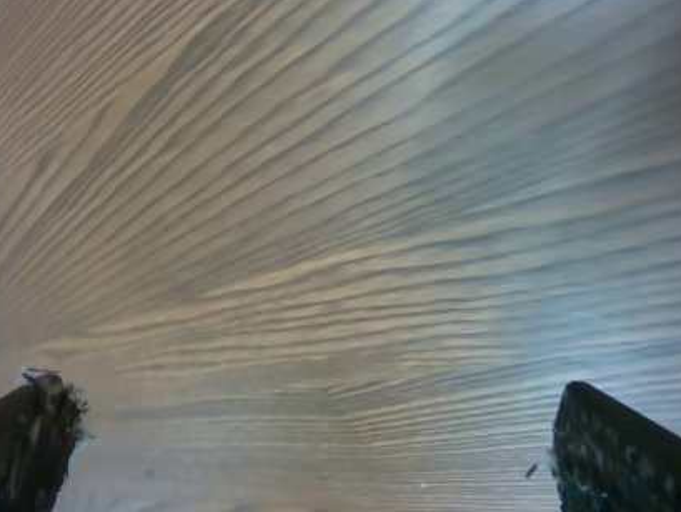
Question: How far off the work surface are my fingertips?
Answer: 13.8 cm

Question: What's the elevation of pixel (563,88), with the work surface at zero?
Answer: 0.0 cm

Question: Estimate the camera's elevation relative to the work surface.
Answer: 20.0 cm

